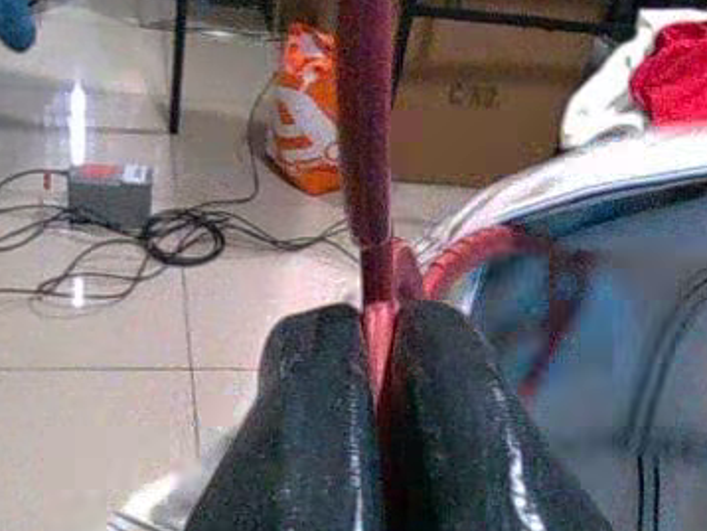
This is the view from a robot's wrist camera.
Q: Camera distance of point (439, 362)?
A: Roughly 7.8cm
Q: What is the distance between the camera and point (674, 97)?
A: Roughly 75.7cm
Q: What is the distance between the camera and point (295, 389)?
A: Roughly 7.3cm
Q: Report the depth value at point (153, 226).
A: Roughly 156.1cm
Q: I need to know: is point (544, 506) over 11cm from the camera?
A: No
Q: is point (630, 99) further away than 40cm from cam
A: Yes
